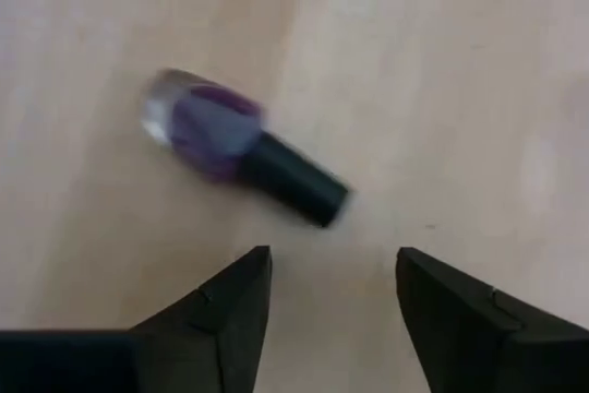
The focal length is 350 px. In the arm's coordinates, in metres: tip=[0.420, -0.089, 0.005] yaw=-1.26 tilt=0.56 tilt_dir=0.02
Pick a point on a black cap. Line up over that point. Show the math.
Black cap: pixel (296, 185)
Going straight down, the gripper lands at: (330, 258)
Error right in the image ≈ -0.014 m
Error up in the image ≈ 0.020 m
Image right, in the arm's axes = (cos(yaw), sin(yaw)) = (cos(-1.26), sin(-1.26)) = (0.306, -0.952)
Image up, in the arm's axes = (-sin(yaw), cos(yaw)) = (0.952, 0.306)
Move = error right · image right + error up · image up = -0.014 · (0.306, -0.952) + 0.020 · (0.952, 0.306) = (0.015, 0.019) m
Goal = tip + move = (0.420, -0.089) + (0.015, 0.019) = (0.435, -0.070) m
Distance to move = √(0.015² + 0.019²) = 0.024 m
Lined up before the move (within 0.02 m)? 0.024 ≥ 0.02, so no
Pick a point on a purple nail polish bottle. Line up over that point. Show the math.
Purple nail polish bottle: pixel (208, 131)
Going straight down, the gripper lands at: (330, 258)
Error right in the image ≈ -0.038 m
Error up in the image ≈ 0.032 m
Image right, in the arm's axes = (cos(yaw), sin(yaw)) = (cos(-1.26), sin(-1.26)) = (0.306, -0.952)
Image up, in the arm's axes = (-sin(yaw), cos(yaw)) = (0.952, 0.306)
Move = error right · image right + error up · image up = -0.038 · (0.306, -0.952) + 0.032 · (0.952, 0.306) = (0.019, 0.046) m
Goal = tip + move = (0.420, -0.089) + (0.019, 0.046) = (0.439, -0.043) m
Distance to move = √(0.019² + 0.046²) = 0.050 m
Lined up before the move (within 0.02 m)? 0.050 ≥ 0.02, so no
